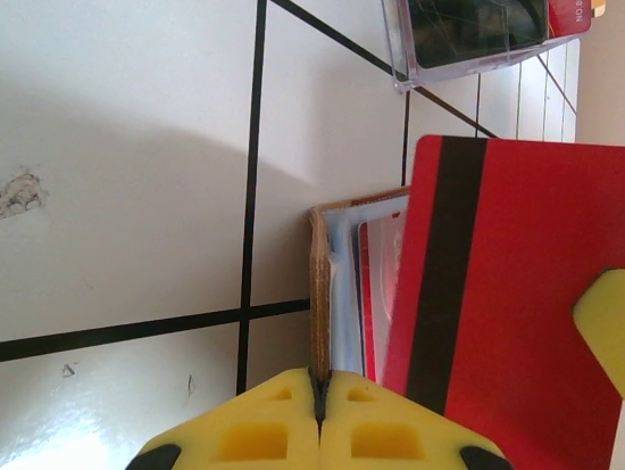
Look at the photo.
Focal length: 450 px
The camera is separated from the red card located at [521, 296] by 105 mm.
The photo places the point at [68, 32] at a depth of 94 mm.
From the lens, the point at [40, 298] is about 93 mm away.
